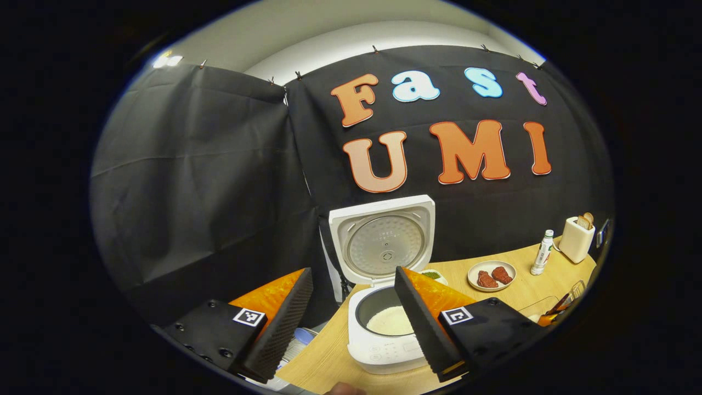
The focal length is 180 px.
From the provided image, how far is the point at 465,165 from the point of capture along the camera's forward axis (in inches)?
24.77

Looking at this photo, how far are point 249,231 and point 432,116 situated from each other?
0.969m

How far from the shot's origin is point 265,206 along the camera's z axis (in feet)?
2.368

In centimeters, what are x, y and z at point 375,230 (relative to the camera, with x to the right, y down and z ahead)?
(5.5, 7.9, 37.1)

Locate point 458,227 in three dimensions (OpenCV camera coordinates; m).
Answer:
(0.502, 0.155, 0.694)

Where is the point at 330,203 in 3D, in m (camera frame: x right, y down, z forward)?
(-0.118, 0.038, 1.008)

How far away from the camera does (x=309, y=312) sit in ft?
2.912

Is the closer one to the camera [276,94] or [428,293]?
[428,293]

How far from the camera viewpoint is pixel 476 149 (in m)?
0.588

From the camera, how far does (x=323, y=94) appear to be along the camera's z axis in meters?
0.867

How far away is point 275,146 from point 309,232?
589mm

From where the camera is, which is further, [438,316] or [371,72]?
[371,72]

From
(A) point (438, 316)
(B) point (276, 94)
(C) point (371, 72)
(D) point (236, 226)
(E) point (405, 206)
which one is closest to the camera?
(A) point (438, 316)

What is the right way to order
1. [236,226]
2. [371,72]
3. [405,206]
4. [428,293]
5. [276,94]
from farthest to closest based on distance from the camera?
[276,94] → [371,72] → [236,226] → [405,206] → [428,293]

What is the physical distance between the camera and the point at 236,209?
56.6 centimetres

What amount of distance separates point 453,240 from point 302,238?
796 millimetres

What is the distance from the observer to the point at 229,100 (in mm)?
565

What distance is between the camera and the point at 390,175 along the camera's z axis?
79.5 cm

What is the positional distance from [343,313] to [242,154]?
31.39 inches

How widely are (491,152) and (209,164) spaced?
1136mm

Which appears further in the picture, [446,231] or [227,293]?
[446,231]

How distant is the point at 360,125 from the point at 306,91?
51.4 cm

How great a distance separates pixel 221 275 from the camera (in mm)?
433
